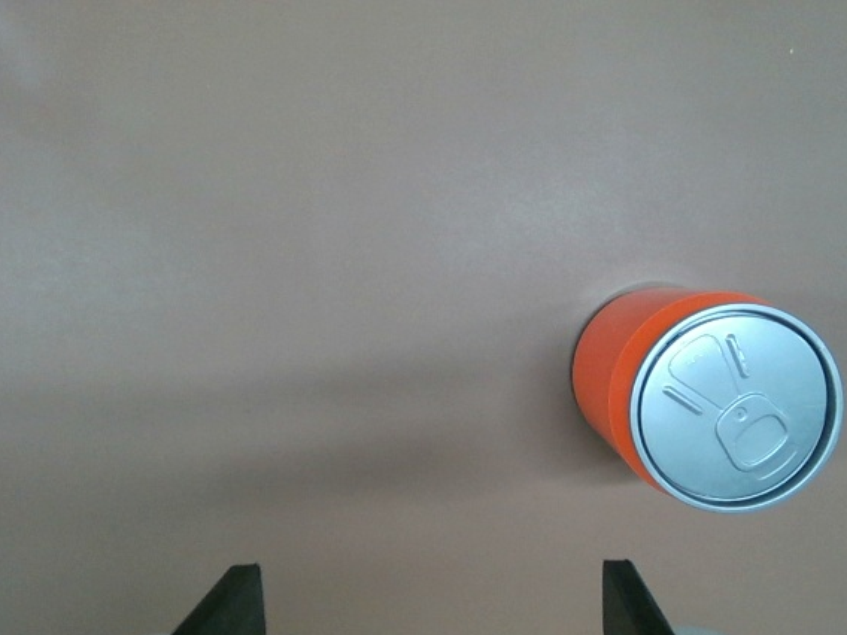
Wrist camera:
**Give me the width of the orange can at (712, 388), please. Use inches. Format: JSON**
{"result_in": 6.4}

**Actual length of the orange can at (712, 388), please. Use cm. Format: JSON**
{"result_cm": 24.1}

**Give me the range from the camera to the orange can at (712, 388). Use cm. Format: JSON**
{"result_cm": 43.5}

